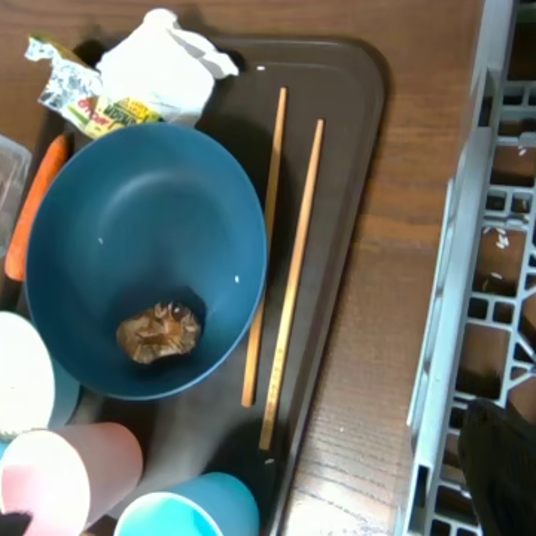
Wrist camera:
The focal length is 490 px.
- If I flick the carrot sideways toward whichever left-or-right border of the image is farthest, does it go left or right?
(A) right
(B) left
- (A) right
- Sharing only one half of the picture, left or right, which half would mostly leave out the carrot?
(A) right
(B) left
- (A) right
